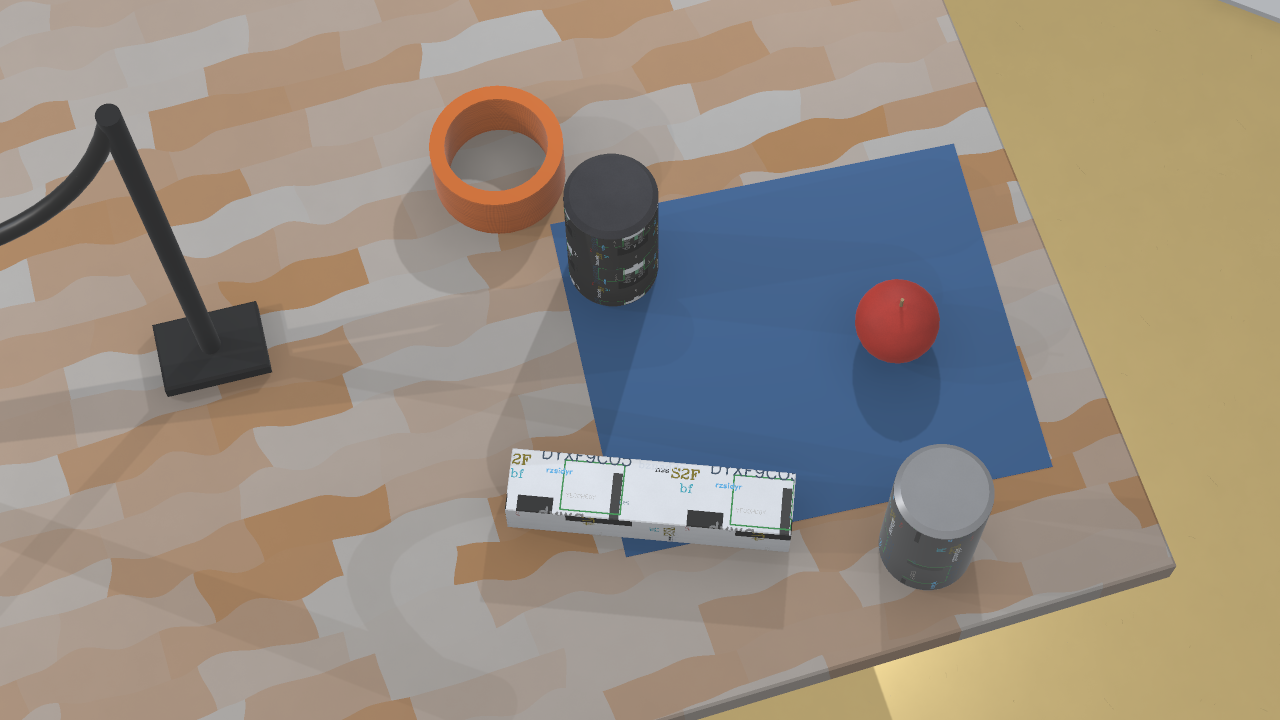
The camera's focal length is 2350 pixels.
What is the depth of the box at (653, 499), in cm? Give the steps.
True size: about 19.8 cm
Edge pixels: (508, 487), (792, 512)
Size in the image = sqrt((792 - 508)^2 + (512 - 487)^2) = 285 px
Depth = focal length * true size / size in the image = 2350 * 19.8 / 285 = 163.3 cm
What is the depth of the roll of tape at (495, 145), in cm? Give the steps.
True size: about 10.9 cm
Edge pixels: (491, 86), (503, 232)
Size in the image = sqrt((503 - 491)^2 + (232 - 86)^2) = 146 px
Depth = focal length * true size / size in the image = 2350 * 10.9 / 146 = 175.4 cm
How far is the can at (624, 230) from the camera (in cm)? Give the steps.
True size: about 6.4 cm
Edge pixels: (566, 230), (658, 230)
Size in the image = 658 - 566 = 92 px
Depth = focal length * true size / size in the image = 2350 * 6.4 / 92 = 163.5 cm
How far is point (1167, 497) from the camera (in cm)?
265.4
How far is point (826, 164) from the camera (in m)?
1.765
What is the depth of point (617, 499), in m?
1.623
